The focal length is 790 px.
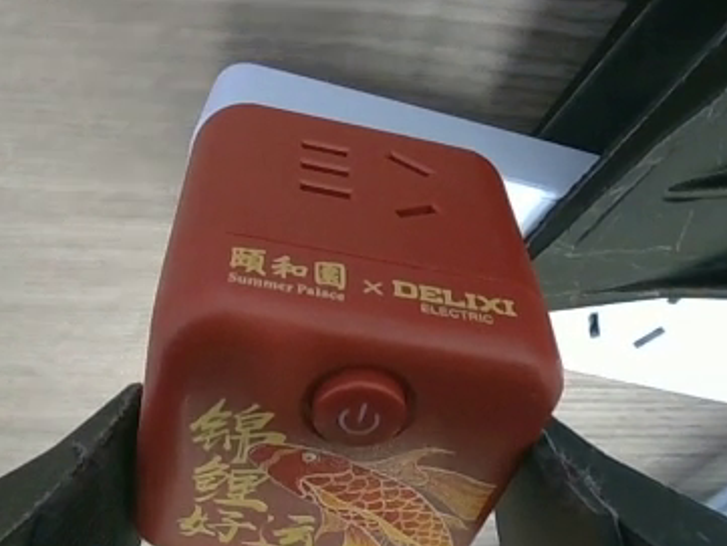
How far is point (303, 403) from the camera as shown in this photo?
10.5cm

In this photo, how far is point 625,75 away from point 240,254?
4.09 inches

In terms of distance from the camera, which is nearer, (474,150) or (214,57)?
(474,150)

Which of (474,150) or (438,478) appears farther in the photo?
(474,150)

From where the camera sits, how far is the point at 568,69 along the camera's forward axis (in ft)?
0.622

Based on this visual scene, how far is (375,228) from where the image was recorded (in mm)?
116

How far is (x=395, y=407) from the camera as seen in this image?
0.104 metres

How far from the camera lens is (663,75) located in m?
0.164

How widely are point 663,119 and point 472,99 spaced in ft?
0.191

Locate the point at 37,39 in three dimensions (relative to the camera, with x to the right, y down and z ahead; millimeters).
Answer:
(-70, -50, 169)

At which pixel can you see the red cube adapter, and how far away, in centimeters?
(347, 325), 10.0 centimeters

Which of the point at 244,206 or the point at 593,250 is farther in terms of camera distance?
the point at 593,250

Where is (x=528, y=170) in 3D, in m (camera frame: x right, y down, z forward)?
(0.033, -0.020, 0.159)

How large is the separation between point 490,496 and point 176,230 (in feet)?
0.201

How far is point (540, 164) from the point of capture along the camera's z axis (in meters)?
0.162

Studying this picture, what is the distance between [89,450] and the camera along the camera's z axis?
0.347ft

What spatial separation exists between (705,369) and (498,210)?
8.5 centimetres

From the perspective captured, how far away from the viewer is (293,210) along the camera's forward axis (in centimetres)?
11.4
